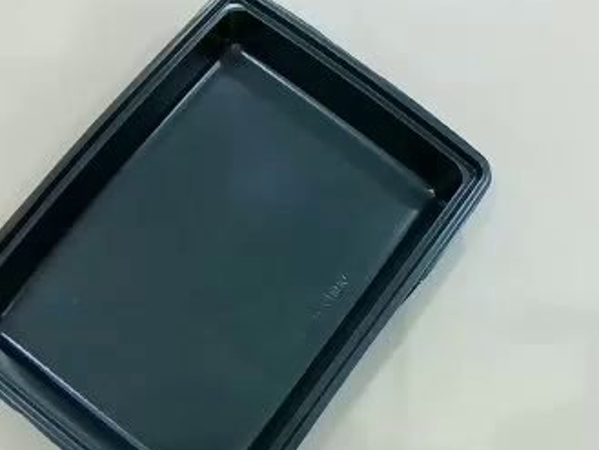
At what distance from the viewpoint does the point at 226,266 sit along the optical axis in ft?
0.869

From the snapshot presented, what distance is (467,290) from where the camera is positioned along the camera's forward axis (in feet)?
0.911

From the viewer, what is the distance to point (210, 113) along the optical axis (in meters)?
0.281

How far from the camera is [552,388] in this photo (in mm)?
271

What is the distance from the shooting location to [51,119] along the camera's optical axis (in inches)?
10.86

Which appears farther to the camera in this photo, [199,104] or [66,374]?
[199,104]

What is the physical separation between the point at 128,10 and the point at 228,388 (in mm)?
182

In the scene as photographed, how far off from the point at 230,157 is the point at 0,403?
14.1 centimetres

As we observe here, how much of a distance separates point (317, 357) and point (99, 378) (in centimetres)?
8.9

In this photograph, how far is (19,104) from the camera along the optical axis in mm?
276

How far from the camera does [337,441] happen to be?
0.254 metres

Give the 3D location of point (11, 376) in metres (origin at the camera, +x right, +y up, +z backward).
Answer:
(-0.106, -0.053, -0.218)

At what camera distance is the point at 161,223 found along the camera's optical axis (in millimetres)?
266

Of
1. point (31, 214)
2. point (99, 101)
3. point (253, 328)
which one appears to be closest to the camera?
point (31, 214)

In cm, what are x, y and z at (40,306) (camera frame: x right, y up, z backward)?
(-10.5, -3.1, -25.0)

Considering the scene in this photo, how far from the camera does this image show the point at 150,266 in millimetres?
261

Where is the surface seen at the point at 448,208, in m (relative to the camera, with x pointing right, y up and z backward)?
(0.060, 0.007, -0.258)

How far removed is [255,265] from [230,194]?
0.032 meters

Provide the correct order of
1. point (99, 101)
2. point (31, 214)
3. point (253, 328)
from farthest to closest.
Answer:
point (99, 101) > point (253, 328) > point (31, 214)

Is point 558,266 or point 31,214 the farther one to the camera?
point 558,266

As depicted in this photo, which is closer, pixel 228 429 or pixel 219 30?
pixel 228 429

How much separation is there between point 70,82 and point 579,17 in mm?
268

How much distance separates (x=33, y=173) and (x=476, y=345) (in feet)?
0.677
